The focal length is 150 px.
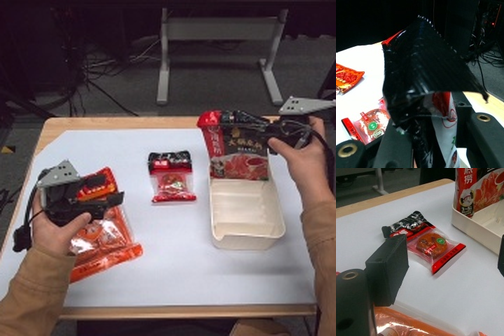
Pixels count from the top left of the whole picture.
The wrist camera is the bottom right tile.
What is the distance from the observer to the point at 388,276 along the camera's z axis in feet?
0.260

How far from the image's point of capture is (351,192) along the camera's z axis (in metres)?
1.857

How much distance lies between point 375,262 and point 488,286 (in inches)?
9.52

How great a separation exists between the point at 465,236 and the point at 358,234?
0.239 metres

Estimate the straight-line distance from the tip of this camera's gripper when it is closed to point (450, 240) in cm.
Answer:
22.0

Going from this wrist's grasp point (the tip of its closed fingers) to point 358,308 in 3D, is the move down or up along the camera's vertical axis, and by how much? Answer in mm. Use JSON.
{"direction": "down", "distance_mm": 25}

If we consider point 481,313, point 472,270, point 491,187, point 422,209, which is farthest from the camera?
point 422,209

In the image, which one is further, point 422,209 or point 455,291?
point 422,209

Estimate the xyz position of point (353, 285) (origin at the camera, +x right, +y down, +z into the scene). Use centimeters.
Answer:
(-2.8, 1.5, 7.2)

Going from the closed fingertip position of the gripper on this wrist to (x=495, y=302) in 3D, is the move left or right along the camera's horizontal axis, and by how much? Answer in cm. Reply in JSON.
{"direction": "right", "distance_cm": 10.6}

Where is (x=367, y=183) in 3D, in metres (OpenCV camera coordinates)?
(-0.656, -0.874, 2.046)

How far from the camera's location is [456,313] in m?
0.227

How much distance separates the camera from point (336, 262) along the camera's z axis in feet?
0.961

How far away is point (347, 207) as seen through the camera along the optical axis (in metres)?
0.444

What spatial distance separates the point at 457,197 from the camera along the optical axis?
327mm

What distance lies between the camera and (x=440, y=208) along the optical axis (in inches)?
17.55

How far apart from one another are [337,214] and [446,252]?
0.295 meters

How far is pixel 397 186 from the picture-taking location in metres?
2.016

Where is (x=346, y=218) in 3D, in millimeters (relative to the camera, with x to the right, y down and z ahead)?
(-170, -78, 388)

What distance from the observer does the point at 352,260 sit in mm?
297

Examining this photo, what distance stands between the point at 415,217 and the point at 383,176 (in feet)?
6.966

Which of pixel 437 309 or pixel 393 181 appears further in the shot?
pixel 393 181

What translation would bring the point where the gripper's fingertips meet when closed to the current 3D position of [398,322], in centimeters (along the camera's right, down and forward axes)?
(-4.9, 9.6, 9.8)

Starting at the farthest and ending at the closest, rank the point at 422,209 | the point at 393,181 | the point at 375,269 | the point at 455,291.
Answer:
the point at 393,181 > the point at 422,209 > the point at 455,291 > the point at 375,269

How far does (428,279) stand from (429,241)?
0.078 m

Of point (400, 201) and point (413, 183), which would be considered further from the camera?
point (413, 183)

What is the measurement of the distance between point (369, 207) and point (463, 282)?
328mm
